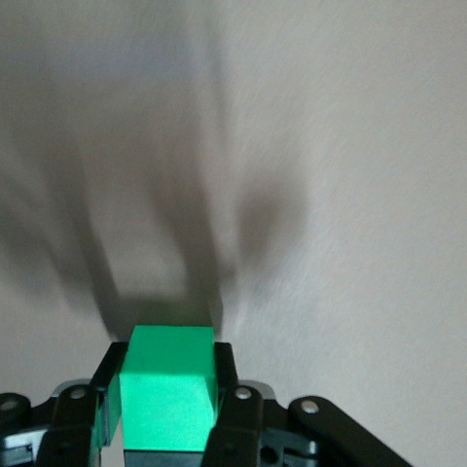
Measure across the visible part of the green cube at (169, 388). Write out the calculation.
Actual size ≈ 3.2 cm
Edge pixels: (121, 388), (216, 388)
Apparent size = 216 − 121 = 95 px
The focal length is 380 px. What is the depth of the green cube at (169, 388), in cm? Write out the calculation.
Depth = focal length × actual size ÷ apparent size = 380 × 3.2 ÷ 95 = 12.8 cm
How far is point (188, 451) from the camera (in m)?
0.13
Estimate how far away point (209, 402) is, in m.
0.13
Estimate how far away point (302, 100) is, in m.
0.13
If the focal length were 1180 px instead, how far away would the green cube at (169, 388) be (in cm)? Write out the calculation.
Depth = focal length × actual size ÷ apparent size = 1180 × 3.2 ÷ 95 = 39.7 cm
